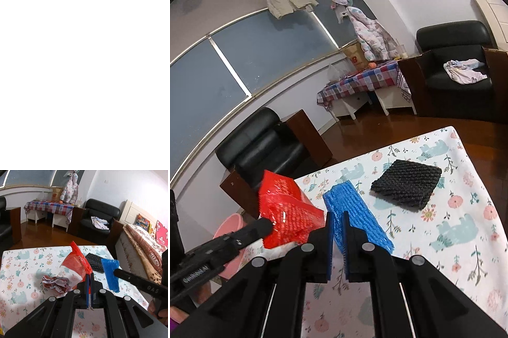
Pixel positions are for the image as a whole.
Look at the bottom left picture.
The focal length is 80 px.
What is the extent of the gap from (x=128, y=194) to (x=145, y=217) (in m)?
0.690

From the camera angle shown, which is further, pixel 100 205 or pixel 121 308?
pixel 100 205

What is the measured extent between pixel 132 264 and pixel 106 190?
1.784 m

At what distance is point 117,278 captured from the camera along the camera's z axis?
16.5cm

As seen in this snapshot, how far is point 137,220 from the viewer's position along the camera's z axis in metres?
1.459

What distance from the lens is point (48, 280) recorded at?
188 mm

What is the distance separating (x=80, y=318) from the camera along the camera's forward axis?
15.1cm

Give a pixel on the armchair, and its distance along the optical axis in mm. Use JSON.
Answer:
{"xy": [99, 221], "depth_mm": 1339}

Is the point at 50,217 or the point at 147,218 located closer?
the point at 147,218

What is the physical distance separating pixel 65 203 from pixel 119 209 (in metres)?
1.236

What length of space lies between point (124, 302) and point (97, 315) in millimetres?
160

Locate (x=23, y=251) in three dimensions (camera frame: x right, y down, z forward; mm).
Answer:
(-242, -12, 248)

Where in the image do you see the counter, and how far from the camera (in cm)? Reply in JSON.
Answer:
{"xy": [24, 286], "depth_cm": 16.9}

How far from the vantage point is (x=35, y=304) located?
146mm

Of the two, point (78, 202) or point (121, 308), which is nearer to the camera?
point (121, 308)

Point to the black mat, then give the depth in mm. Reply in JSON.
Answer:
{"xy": [95, 263], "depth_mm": 311}

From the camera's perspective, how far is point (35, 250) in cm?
27.4

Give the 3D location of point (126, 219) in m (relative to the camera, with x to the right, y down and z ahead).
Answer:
(0.978, -0.816, 1.540)

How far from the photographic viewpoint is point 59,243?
1206mm

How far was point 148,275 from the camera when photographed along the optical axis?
0.388 meters

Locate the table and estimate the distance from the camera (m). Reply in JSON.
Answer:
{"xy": [24, 260], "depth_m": 0.229}

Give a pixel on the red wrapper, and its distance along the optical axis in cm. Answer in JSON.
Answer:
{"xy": [78, 265], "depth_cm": 13.4}

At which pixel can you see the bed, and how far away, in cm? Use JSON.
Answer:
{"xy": [147, 242], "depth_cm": 62.0}
